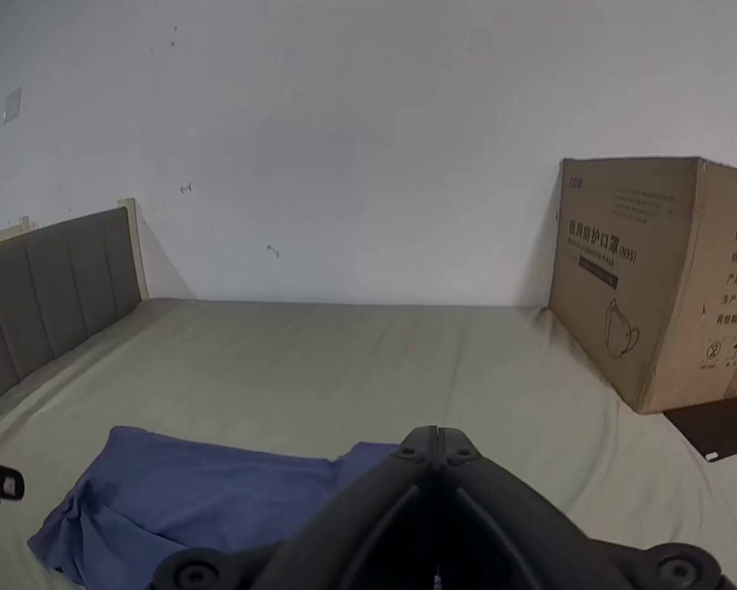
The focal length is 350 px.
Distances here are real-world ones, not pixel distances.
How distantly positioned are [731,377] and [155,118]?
183.9 cm

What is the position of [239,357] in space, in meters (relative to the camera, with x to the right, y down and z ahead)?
(-0.312, 0.148, 0.806)

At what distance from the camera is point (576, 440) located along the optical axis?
1.565 ft

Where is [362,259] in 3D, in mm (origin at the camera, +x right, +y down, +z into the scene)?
(-22, -111, 1107)

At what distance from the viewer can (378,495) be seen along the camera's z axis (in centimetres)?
7.5

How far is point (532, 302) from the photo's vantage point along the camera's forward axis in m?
1.091

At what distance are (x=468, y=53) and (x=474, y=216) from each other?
0.511 m

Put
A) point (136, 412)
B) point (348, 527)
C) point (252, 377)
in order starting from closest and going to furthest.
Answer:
point (348, 527), point (136, 412), point (252, 377)

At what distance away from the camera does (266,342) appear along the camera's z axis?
882mm

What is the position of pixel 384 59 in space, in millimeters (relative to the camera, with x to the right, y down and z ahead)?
(21, -699, 892)

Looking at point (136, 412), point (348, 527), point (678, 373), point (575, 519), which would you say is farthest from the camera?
point (136, 412)

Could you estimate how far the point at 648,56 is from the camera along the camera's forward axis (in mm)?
718

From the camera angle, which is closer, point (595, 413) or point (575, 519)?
point (575, 519)

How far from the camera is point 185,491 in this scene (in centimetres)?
42.1

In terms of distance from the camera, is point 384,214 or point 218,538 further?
point 384,214

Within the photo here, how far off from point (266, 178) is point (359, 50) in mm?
488

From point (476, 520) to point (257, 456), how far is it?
0.510 meters

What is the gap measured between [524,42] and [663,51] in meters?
0.542

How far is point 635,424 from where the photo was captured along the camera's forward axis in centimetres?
48.0

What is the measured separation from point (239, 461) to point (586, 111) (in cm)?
125.4

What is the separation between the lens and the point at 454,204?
3.327 feet

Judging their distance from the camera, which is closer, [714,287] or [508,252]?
[714,287]

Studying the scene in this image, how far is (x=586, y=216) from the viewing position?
30.66 inches
